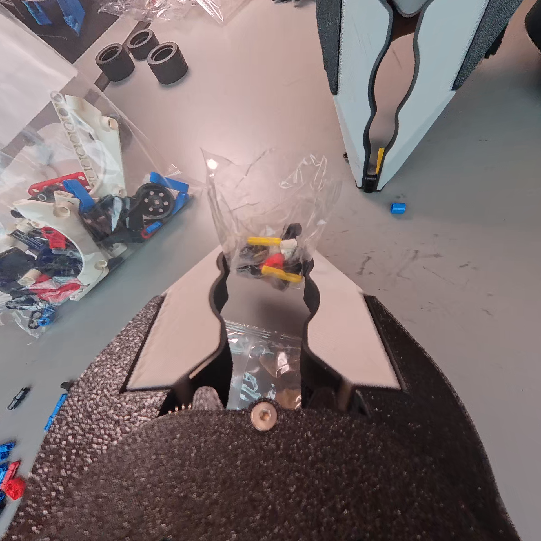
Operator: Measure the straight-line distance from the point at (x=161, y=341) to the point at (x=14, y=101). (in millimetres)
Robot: 201
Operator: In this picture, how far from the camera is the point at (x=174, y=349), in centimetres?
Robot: 7.2
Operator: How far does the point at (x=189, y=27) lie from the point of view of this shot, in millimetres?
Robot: 330
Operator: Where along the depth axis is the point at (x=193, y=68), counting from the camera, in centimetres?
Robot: 29.2
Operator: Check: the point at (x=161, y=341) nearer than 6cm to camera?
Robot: no
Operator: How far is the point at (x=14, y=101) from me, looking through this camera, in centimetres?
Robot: 14.7
